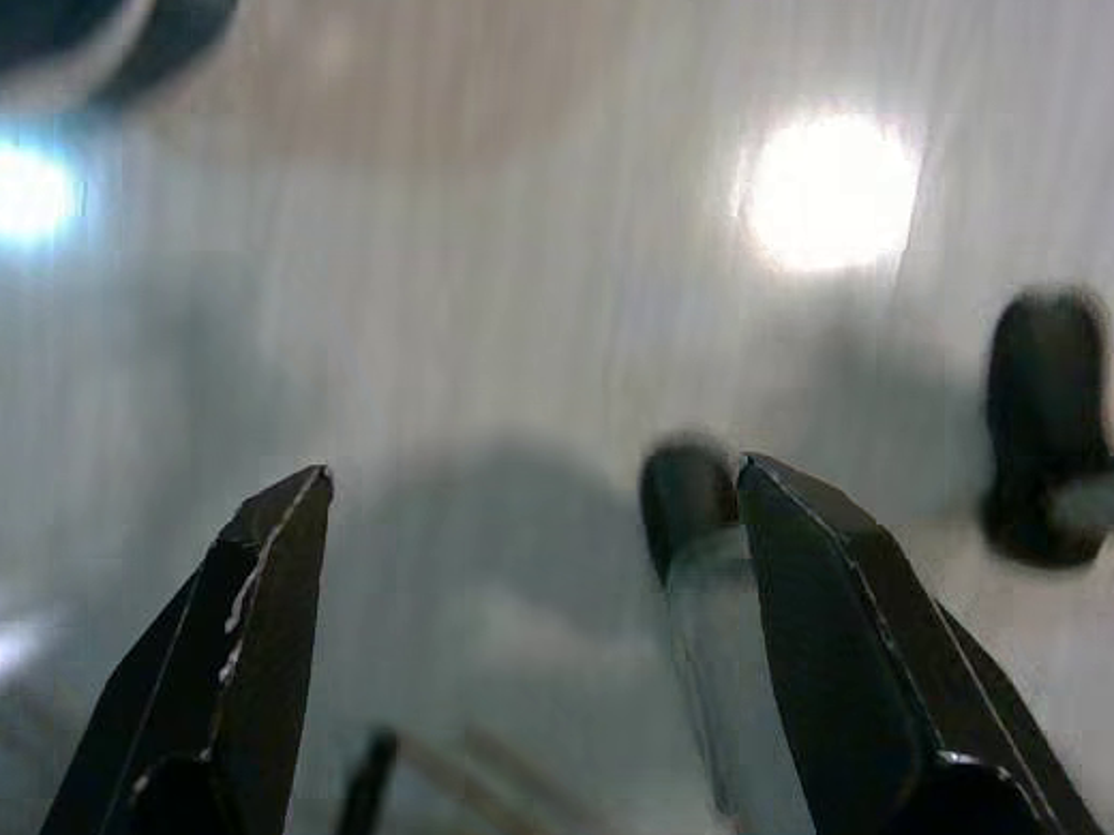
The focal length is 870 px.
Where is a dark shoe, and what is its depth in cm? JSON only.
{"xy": [1048, 362], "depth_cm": 58.0}
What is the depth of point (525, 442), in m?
0.66
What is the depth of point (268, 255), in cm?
67.3
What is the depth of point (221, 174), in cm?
67.1
